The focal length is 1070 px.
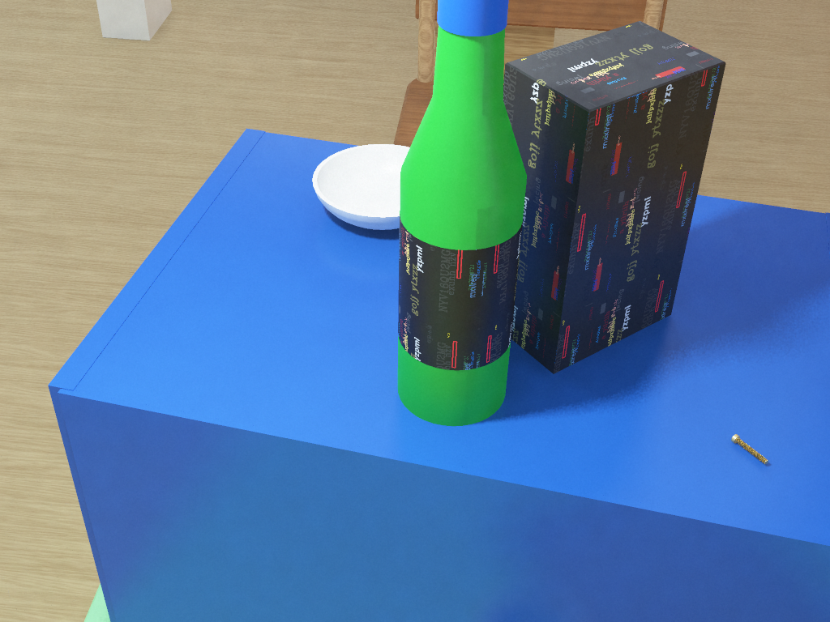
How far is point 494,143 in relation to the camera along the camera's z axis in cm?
47.6

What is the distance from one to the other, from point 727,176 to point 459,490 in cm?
216.4

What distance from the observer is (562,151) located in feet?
1.72

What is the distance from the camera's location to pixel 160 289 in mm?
656

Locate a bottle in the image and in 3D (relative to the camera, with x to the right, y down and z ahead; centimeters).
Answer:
(460,227), at (2.1, -3.8, 48.9)

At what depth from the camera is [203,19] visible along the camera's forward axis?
10.488ft

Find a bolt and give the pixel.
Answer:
(748, 449)

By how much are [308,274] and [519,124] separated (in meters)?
0.19

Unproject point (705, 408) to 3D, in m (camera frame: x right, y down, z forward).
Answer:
(0.159, 0.053, 0.583)

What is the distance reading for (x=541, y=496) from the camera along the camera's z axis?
0.54 metres

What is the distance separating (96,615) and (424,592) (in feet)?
1.10

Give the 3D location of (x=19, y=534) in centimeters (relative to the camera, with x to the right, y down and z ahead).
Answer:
(-61.8, 35.0, 166.4)

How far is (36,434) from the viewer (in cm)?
183.5

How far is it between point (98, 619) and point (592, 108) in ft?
1.85

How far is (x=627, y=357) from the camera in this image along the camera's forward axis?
61.5 centimetres

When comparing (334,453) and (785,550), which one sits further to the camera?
(334,453)

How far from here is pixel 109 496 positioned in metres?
0.63

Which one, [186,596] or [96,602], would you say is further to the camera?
[96,602]

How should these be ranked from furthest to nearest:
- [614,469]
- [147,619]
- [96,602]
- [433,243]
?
1. [96,602]
2. [147,619]
3. [614,469]
4. [433,243]
